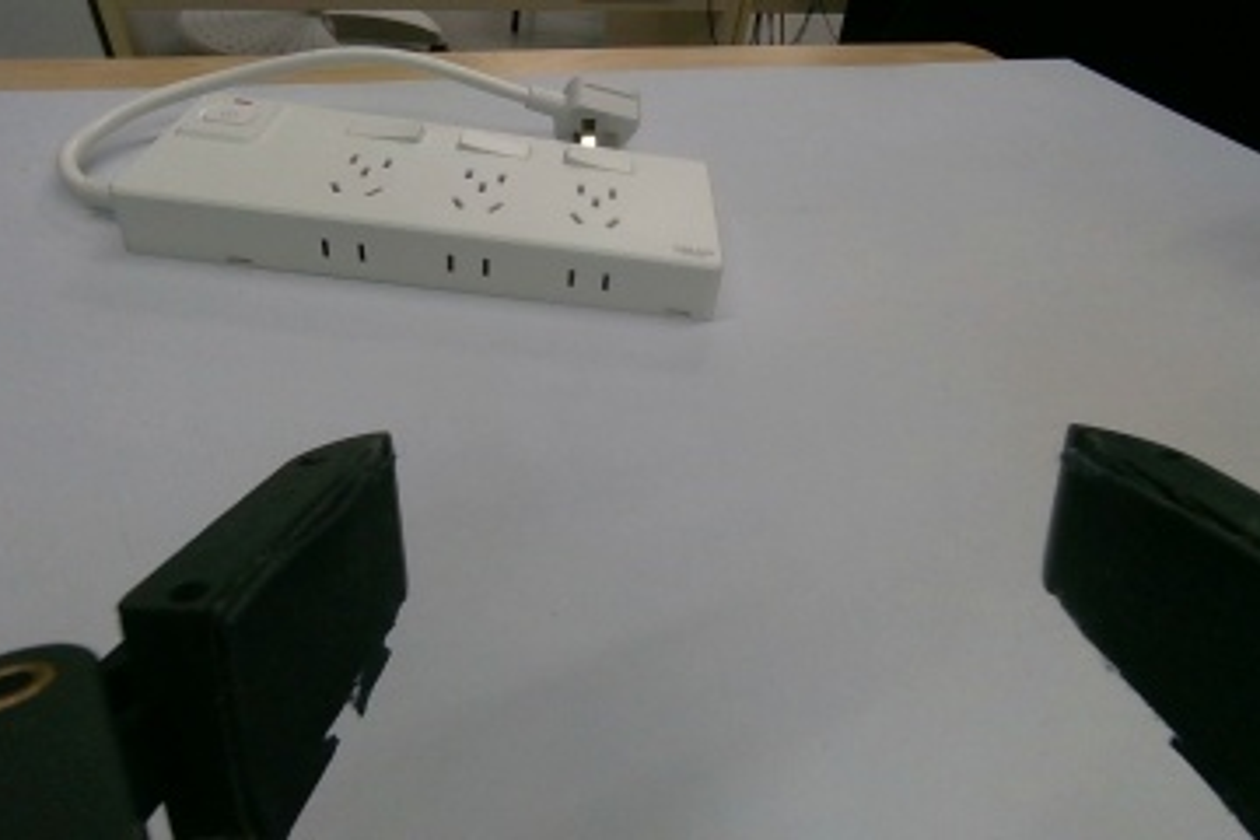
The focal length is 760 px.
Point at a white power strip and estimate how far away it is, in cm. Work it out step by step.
Position in the image: (281, 183)
Opposite edges: (129, 166), (720, 240)
Size in pixels = sqrt((720 - 129)^2 + (240 - 166)^2) = 596 px
True size: about 21.3 cm
Distance from the camera = focal length * true size / size in pixels = 760 * 21.3 / 596 = 27.2 cm
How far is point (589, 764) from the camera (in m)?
0.17
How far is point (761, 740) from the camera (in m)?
0.18
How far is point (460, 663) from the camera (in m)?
0.18
